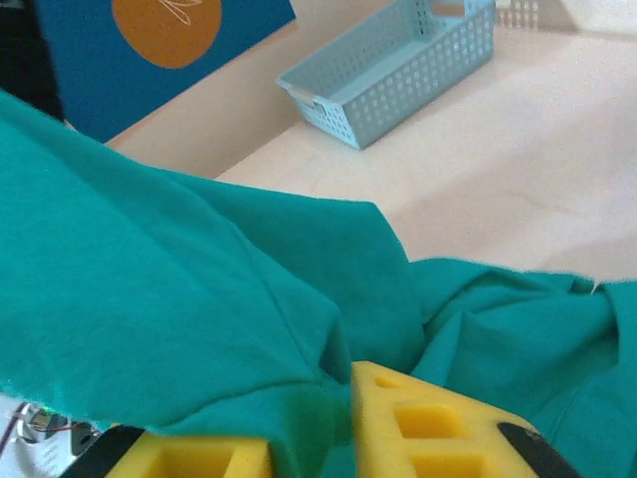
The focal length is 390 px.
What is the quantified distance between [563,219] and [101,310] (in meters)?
0.40

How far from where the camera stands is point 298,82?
664 mm

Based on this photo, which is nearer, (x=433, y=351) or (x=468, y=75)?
(x=433, y=351)

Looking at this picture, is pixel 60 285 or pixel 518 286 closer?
pixel 60 285

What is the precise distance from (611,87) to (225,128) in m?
0.57

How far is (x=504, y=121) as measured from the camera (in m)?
0.49

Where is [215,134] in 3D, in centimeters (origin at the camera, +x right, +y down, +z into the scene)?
(-18.4, -19.0, 71.2)

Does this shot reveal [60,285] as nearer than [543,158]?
Yes

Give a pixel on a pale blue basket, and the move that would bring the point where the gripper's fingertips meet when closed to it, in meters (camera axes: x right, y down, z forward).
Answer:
(398, 75), offset (0.108, -0.253, 0.427)

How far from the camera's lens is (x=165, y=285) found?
66 millimetres

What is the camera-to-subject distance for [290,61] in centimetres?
71.5

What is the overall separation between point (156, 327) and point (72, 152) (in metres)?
0.04

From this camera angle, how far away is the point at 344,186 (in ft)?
1.71

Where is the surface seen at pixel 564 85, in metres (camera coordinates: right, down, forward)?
(0.312, -0.193, 0.486)

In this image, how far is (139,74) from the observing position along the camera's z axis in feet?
2.00

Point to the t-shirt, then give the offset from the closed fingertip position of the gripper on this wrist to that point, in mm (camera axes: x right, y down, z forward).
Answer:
(179, 289), offset (-25, -25, -27)

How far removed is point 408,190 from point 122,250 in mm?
432

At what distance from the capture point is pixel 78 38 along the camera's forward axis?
550 millimetres

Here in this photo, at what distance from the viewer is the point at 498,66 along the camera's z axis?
572 mm
